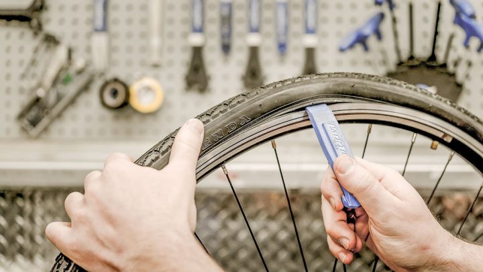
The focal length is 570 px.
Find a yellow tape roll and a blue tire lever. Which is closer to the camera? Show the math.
Yellow tape roll: pixel (146, 95), depth ~ 104.5 cm
Blue tire lever: pixel (331, 142), depth ~ 58.1 cm
Compare the depths: 58.1 < 104.5
Closer to the camera: blue tire lever
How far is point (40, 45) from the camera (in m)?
1.09
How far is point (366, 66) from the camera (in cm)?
106.3
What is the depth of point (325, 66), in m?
1.07
